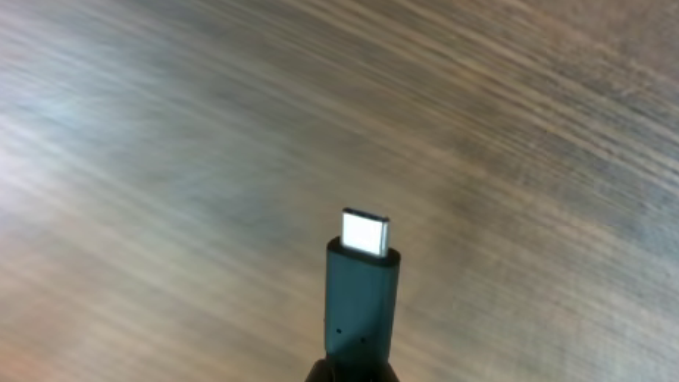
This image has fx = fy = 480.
Q1. Which one is less deep in the scene, point (349, 132) or point (96, 199)?
A) point (349, 132) B) point (96, 199)
A1. A

Q2. Depth ordering question: point (36, 131) in front of point (667, 168) relative to the camera?
A) No B) Yes
A2. A

Q3. I'm wondering how far point (667, 168) is from point (36, 131).
A) 149mm B) 303mm
A3. A

Q4. Determine the distance from point (66, 13) to point (372, 27).
A) 26mm B) 115mm C) 42mm D) 70mm
A4. D

Q5. Between point (349, 132) and point (96, 199), how far is it?
A) 155mm B) 72mm
A5. B

Q6. How much distance separates the camera from point (637, 172)?
A) 47mm B) 99mm
A6. B

